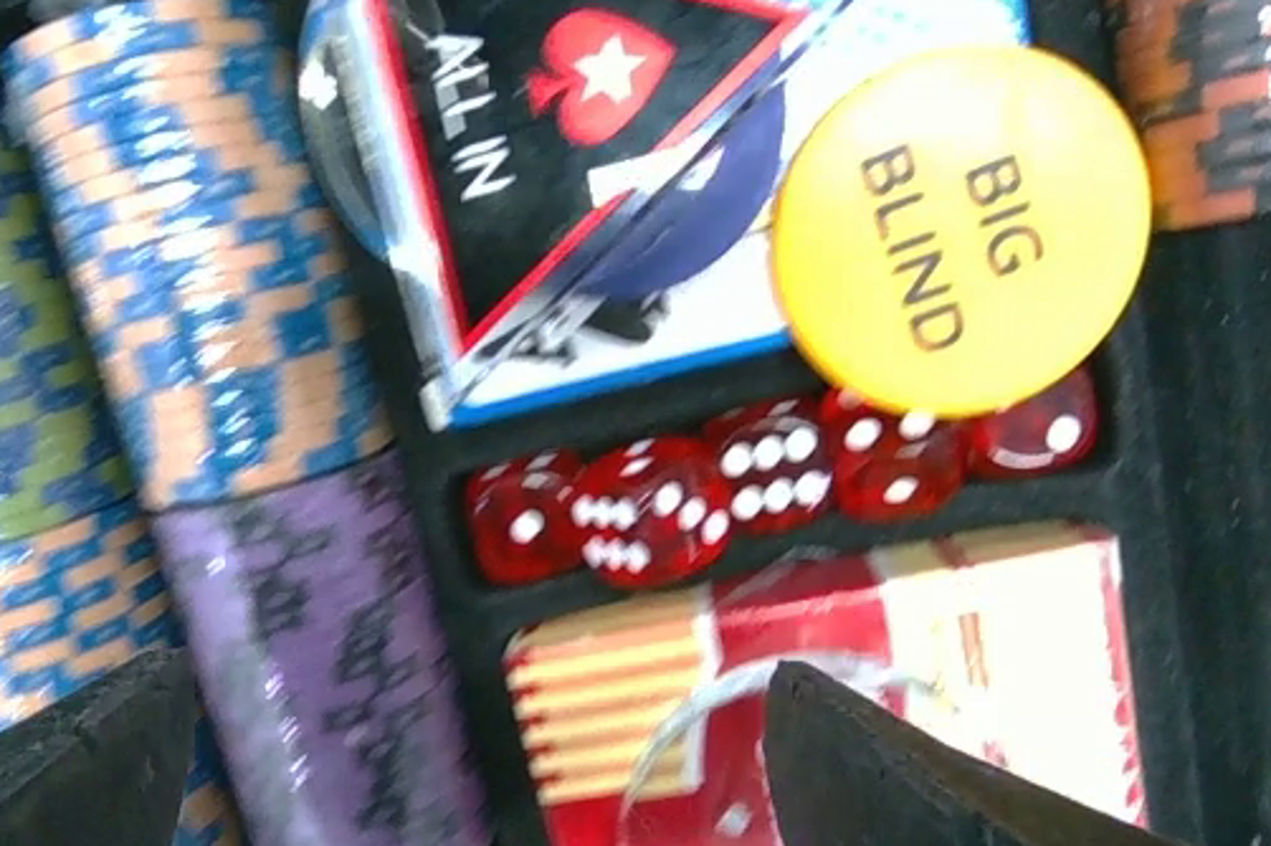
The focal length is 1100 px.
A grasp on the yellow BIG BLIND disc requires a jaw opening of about 1.9in.
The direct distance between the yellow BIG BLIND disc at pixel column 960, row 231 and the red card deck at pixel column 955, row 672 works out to 2.5in.
